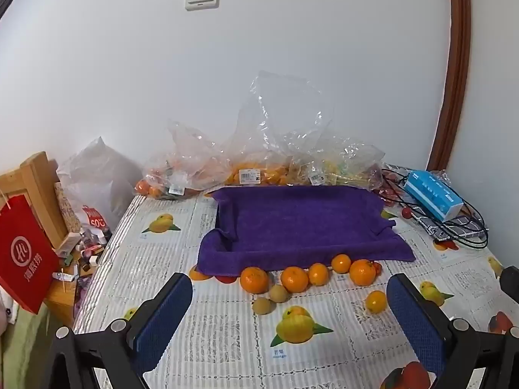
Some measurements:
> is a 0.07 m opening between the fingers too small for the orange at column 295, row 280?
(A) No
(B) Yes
(A) No
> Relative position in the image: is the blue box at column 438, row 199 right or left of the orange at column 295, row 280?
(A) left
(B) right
(B) right
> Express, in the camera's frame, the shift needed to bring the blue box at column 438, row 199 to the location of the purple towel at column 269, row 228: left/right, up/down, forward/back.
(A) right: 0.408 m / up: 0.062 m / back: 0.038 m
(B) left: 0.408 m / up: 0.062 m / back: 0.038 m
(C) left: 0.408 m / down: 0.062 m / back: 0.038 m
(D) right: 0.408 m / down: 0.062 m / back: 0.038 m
(C) left: 0.408 m / down: 0.062 m / back: 0.038 m
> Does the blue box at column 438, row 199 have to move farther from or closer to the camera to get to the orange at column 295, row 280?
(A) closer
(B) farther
(A) closer
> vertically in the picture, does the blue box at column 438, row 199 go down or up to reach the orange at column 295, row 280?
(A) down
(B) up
(A) down
